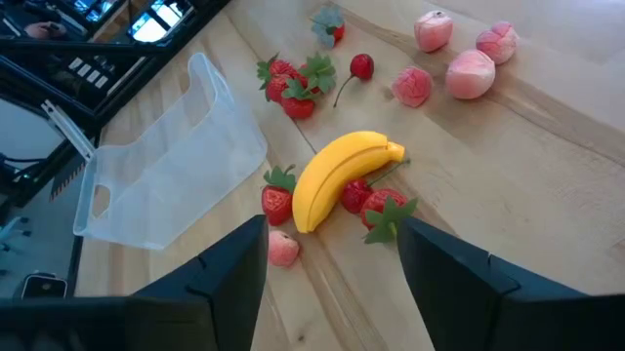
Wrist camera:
**you're the gripper. is the banana near (336, 179) less than 10 centimeters from your fingertips?**
no

